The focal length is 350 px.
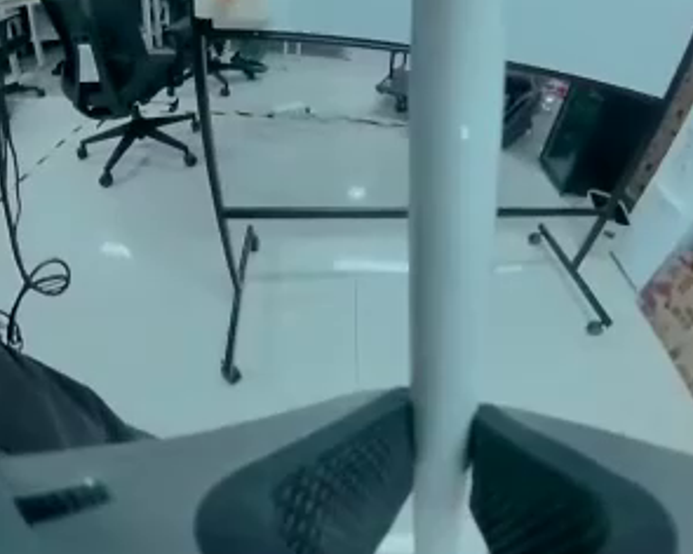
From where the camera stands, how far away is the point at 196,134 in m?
1.85

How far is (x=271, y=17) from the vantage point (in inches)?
21.65

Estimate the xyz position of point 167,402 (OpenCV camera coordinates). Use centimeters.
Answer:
(-49.3, 34.8, 97.6)

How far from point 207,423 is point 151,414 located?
0.16 meters

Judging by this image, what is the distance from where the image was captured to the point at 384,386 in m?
1.02

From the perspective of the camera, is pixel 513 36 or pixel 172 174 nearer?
pixel 513 36

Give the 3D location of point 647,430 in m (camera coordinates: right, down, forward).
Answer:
(0.912, 0.554, 0.863)

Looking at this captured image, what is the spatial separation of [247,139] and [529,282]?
1.60 m

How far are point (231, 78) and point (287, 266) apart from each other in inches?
77.00

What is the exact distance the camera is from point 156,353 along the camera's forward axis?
106.8cm

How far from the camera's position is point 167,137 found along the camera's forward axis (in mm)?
1646

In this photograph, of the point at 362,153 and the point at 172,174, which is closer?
the point at 172,174

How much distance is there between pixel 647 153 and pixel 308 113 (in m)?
2.08

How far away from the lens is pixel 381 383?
1.03 m

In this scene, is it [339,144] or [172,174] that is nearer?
[172,174]

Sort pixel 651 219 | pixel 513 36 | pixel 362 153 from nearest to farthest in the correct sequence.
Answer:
pixel 513 36 → pixel 651 219 → pixel 362 153

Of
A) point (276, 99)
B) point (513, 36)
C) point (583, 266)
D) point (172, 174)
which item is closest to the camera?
point (513, 36)

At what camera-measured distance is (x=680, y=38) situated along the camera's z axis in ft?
1.69

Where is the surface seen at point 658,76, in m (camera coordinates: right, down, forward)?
(0.822, -0.523, 0.604)

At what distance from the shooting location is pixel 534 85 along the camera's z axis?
6.131 ft

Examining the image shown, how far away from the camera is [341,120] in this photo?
209.5 centimetres

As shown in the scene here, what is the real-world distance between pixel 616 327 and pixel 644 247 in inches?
15.63

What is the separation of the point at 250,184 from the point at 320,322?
0.81m
